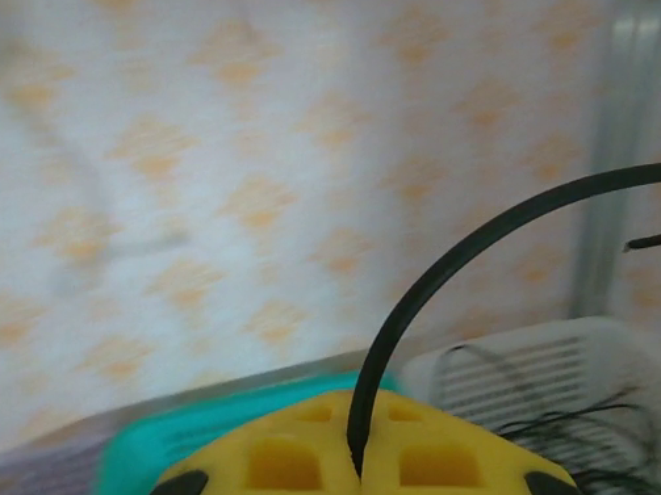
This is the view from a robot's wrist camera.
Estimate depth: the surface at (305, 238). Approx. 46.7 cm.
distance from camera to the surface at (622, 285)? Approx. 53.2 cm.
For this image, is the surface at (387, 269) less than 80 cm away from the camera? Yep.
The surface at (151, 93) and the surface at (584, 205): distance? Approx. 42.6 cm.
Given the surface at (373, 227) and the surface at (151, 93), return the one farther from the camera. The surface at (373, 227).
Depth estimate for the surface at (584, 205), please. Approx. 51.9 cm.
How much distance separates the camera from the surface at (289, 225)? Approx. 45.7 cm.
